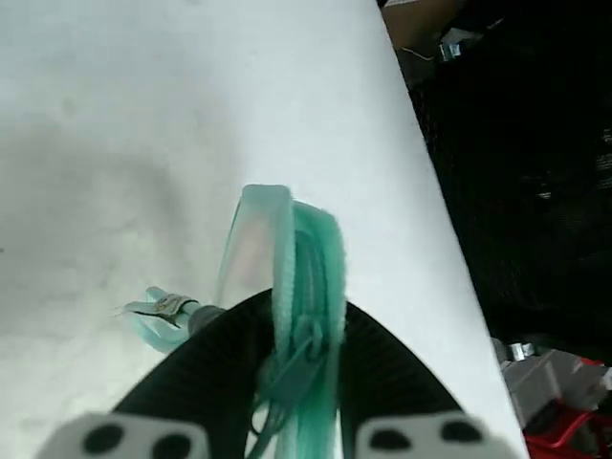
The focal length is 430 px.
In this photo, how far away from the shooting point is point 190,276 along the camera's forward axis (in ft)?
1.120

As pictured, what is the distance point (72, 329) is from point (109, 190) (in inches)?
3.96

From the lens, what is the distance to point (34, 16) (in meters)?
0.310

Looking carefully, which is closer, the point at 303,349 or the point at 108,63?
the point at 303,349

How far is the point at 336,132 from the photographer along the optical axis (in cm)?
43.1

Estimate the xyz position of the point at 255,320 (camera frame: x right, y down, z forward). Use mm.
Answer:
(-16, 24, 115)

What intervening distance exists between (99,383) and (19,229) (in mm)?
118

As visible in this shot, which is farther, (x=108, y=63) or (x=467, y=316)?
(x=467, y=316)

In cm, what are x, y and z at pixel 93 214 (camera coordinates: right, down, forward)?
(-16.0, -1.1, 31.2)

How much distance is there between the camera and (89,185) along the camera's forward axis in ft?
1.027

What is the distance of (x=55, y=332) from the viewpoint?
0.290 meters

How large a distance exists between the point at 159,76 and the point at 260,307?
11.50 inches

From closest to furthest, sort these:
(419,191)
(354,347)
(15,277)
(354,347) → (15,277) → (419,191)

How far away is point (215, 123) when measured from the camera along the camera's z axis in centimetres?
36.9

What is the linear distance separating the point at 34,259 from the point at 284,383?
0.254m

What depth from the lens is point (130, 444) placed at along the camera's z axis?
2.84 inches

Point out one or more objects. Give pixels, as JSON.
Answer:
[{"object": "teal-edged clear pouch", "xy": [287, 248]}]

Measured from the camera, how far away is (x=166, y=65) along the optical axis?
354mm
